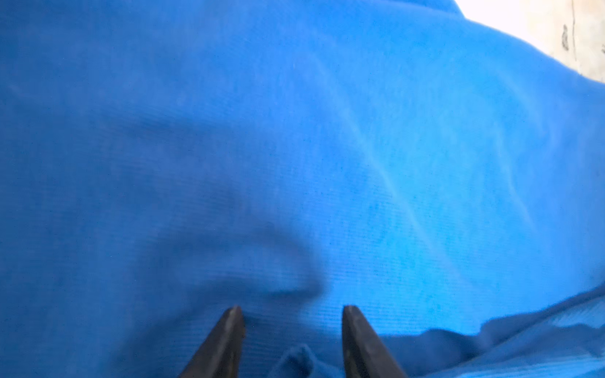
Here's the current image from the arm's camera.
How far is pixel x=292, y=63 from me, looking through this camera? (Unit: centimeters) ~10.7 cm
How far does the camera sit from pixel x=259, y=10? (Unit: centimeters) ~10.2 cm
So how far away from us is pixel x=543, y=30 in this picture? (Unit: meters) ~0.210 m
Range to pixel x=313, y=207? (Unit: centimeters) ~10.8 cm
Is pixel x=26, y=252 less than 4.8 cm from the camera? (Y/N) N
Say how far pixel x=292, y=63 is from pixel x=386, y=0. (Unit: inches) ~2.6 in
